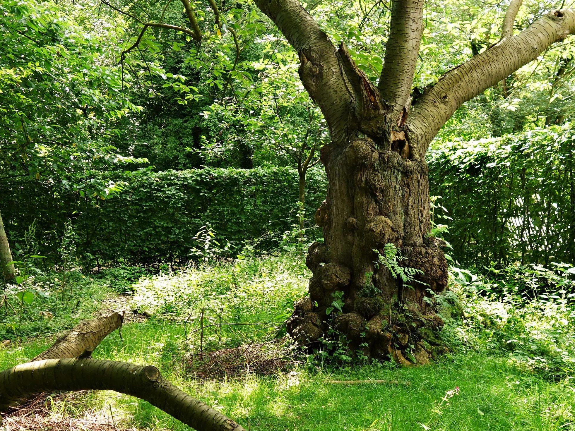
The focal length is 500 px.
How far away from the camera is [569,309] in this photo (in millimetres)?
4841

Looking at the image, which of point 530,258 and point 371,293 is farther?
point 530,258

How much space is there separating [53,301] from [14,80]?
3449 mm

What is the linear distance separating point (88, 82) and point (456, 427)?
28.4ft

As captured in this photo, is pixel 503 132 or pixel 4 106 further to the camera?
pixel 503 132

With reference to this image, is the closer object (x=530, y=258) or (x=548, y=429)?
(x=548, y=429)

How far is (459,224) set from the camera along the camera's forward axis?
8346 mm

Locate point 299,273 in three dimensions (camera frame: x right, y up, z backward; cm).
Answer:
(19, -92, -789)

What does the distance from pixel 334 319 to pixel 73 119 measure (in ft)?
22.9

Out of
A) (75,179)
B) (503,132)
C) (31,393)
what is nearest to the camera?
(31,393)

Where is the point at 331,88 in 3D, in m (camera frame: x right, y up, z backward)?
(0.47, 1.33, -5.25)

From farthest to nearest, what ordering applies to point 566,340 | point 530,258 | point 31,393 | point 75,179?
point 75,179 > point 530,258 > point 566,340 > point 31,393

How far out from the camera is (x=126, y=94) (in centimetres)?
1371

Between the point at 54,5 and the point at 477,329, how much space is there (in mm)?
8358

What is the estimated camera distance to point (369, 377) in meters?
4.20

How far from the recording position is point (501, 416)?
10.5 ft

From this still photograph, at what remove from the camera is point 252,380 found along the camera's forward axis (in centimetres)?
423

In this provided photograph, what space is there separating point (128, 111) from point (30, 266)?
26.8 feet

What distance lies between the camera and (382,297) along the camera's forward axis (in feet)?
15.7

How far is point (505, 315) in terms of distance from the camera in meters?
5.04

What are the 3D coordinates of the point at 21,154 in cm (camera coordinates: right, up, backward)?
(-457, 103, -898)

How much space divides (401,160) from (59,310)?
547cm

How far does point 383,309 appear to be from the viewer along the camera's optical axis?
468 centimetres
